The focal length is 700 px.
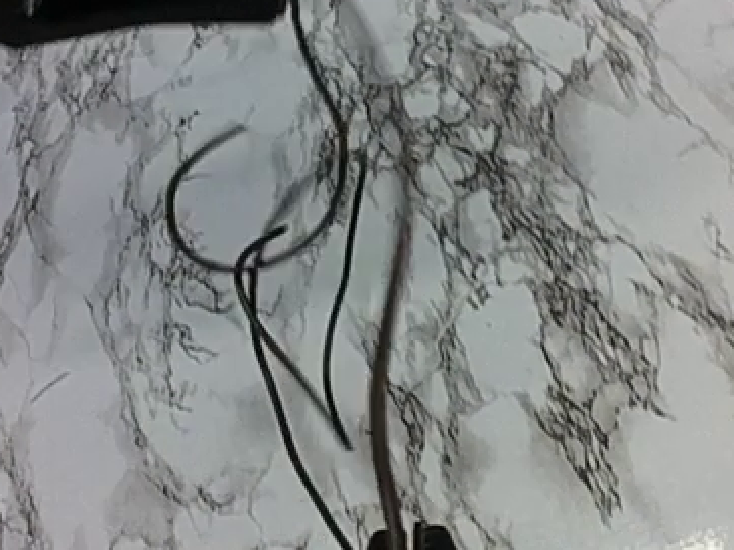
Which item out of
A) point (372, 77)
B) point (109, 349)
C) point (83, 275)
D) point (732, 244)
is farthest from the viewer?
point (372, 77)

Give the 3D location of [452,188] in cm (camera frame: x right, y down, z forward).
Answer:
(4.6, -4.7, 37.2)

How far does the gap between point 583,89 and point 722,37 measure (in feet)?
0.36

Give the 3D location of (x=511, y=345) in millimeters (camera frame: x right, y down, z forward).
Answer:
(68, 34, 326)

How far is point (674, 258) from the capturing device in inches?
13.00

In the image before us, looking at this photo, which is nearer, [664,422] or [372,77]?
[664,422]

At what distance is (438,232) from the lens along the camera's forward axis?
360 millimetres

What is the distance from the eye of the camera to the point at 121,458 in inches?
13.04

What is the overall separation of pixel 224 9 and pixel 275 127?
0.26 meters

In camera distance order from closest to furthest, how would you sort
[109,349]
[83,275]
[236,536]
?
[236,536] → [109,349] → [83,275]

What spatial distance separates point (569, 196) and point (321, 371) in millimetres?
158

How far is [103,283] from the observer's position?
38.3cm

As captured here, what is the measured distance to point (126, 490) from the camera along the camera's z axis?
1.059 ft

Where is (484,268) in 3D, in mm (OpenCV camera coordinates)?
(59, -3, 347)

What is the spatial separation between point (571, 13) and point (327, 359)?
0.900ft

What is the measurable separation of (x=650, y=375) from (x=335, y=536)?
0.531 feet

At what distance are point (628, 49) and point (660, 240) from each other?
13.9 centimetres

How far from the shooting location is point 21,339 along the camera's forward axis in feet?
1.23

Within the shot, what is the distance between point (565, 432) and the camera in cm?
30.2

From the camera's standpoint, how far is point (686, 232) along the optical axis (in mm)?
335

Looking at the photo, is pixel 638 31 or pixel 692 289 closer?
pixel 692 289

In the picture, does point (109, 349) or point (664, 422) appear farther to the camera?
point (109, 349)

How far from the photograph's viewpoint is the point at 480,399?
31.6 centimetres
